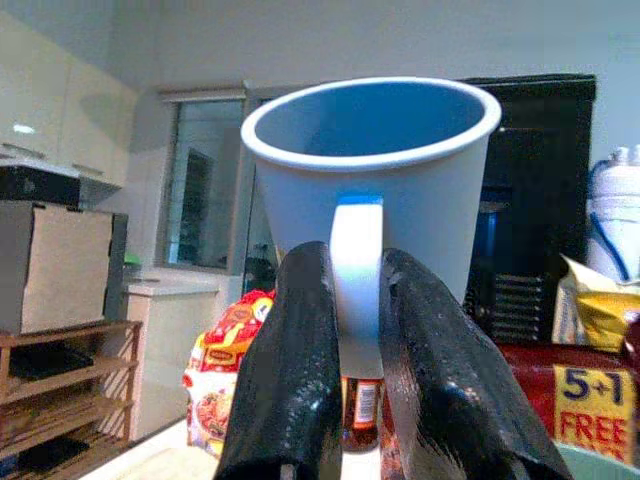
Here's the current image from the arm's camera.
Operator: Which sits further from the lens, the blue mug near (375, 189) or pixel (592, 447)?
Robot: Pixel (592, 447).
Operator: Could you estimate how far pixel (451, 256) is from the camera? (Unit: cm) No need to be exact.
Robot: Approx. 13 cm.
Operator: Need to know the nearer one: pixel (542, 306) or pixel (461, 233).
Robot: Pixel (461, 233).
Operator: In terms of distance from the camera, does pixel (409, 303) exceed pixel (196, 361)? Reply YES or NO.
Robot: NO.
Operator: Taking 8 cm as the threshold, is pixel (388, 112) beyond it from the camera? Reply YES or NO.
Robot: YES.
